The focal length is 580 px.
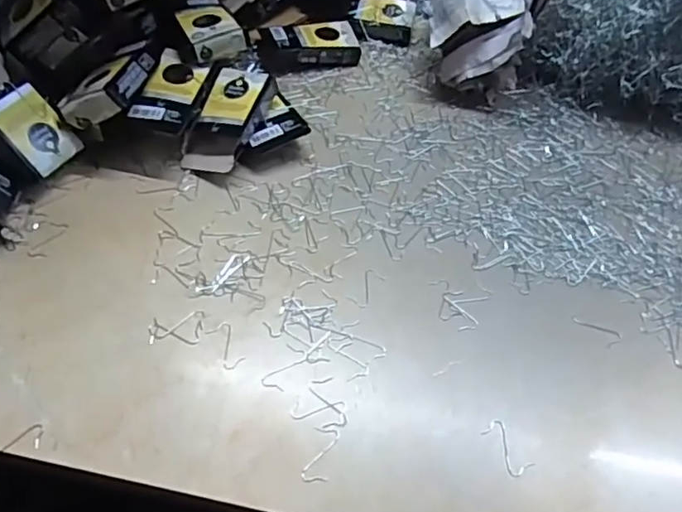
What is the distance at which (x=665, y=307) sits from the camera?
437mm

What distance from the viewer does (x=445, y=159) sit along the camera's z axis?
0.53m

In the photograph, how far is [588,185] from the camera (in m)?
0.52

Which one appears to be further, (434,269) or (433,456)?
(434,269)

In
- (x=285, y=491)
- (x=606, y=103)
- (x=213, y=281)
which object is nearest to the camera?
(x=285, y=491)

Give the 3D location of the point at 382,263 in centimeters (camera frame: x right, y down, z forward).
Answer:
(3.3, 0.5, 45.3)

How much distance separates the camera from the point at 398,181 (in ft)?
1.67

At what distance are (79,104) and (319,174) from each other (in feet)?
0.66

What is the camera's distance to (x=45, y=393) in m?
0.37

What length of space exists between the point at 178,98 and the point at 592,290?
37.2 centimetres

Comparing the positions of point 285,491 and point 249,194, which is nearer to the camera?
point 285,491

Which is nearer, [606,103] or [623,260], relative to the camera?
[623,260]

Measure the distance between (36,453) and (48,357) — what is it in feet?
0.22

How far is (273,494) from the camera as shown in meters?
0.34

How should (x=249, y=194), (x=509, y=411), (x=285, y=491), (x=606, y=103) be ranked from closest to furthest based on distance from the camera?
1. (x=285, y=491)
2. (x=509, y=411)
3. (x=249, y=194)
4. (x=606, y=103)

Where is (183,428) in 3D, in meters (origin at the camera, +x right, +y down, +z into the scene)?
(-0.098, 0.108, 0.361)

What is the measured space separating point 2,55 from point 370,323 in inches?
14.13

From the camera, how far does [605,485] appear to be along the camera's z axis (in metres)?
0.35

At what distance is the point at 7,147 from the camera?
45.2 centimetres

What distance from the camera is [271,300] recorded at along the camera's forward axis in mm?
424

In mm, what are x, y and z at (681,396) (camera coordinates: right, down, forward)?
(232, 95, 392)

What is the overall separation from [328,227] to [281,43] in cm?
22.6

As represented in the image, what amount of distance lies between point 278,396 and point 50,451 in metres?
0.14
